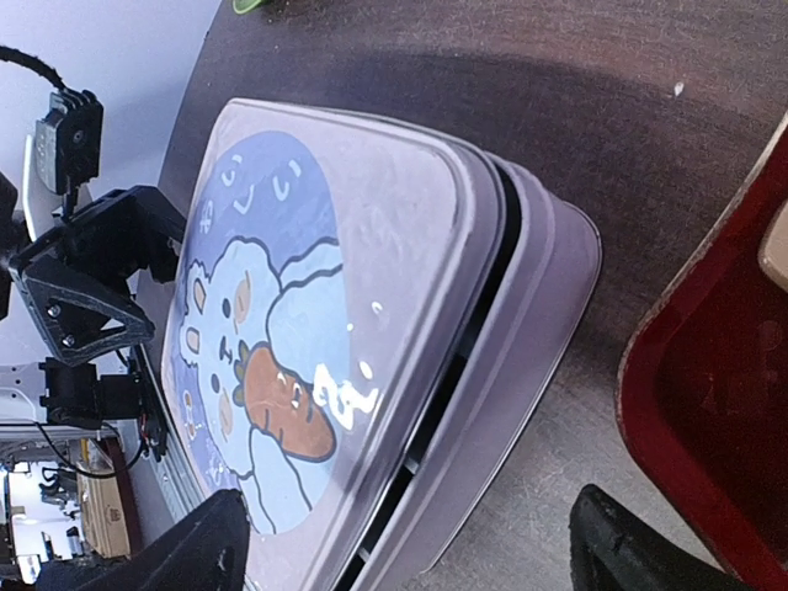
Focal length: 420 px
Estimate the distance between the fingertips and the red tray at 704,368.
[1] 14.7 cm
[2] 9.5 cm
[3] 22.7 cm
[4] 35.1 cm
[2]
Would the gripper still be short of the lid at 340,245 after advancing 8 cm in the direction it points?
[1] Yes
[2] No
[2]
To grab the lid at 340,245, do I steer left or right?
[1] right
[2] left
[2]
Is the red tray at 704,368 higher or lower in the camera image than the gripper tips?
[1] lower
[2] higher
[2]
